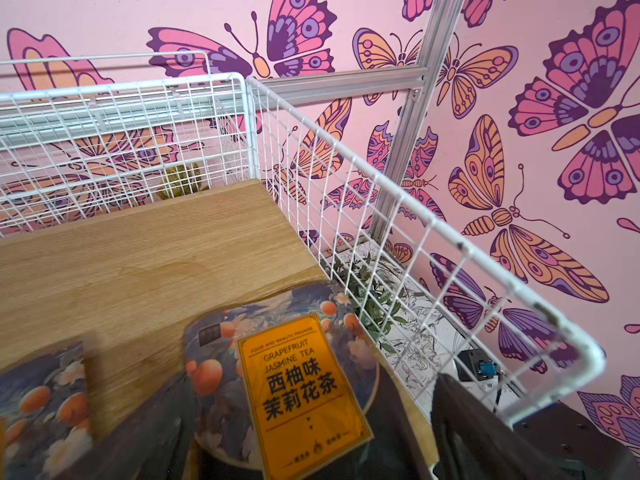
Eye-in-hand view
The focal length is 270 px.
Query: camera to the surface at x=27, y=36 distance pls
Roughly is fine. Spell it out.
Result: Twenty-six centimetres.
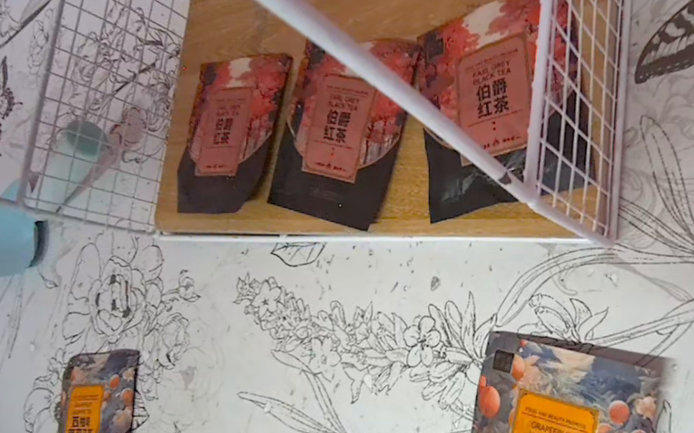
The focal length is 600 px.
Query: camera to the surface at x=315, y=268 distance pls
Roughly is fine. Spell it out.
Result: Thirty-four centimetres.
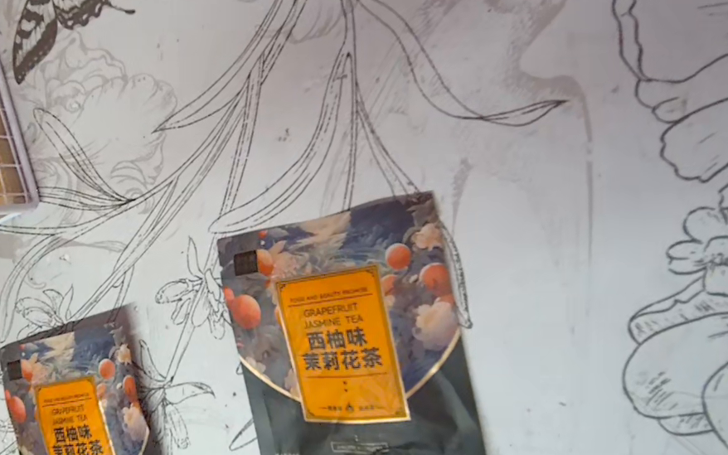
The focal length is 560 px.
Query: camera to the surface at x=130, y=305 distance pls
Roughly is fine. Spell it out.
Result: Twenty-two centimetres.
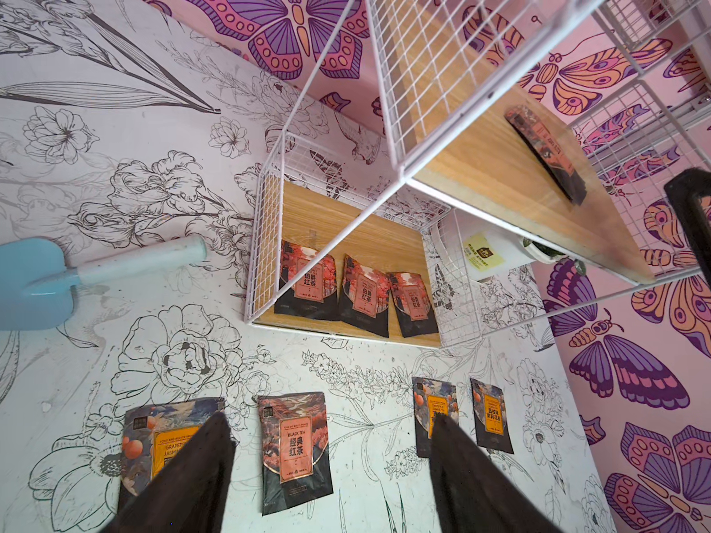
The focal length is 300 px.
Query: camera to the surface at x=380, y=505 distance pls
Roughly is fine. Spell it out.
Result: Thirty-three centimetres.
